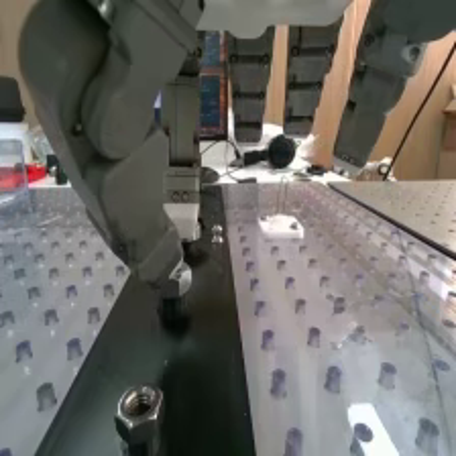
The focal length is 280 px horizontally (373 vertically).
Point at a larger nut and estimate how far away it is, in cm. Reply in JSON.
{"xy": [139, 410], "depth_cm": 8.5}
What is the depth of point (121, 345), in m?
0.13
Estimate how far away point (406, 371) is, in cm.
12.3
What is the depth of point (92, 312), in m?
0.16
